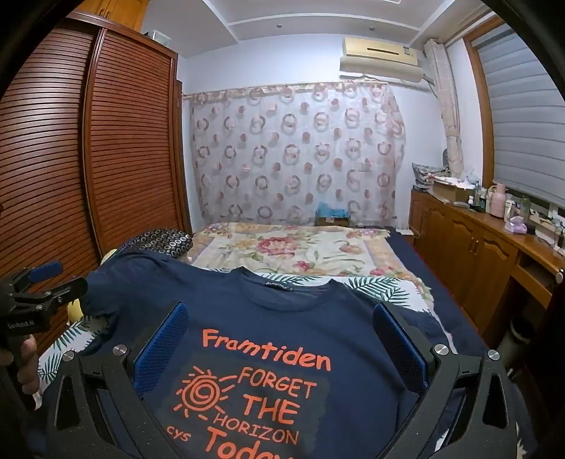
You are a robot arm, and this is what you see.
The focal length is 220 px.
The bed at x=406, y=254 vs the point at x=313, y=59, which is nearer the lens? The bed at x=406, y=254
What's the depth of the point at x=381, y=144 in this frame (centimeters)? 177 centimeters
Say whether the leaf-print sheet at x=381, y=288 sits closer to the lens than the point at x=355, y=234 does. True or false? True
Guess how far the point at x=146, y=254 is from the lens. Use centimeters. 40 centimeters
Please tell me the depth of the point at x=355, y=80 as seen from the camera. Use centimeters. 159 centimeters
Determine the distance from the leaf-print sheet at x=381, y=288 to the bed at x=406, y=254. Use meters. 0.86 meters
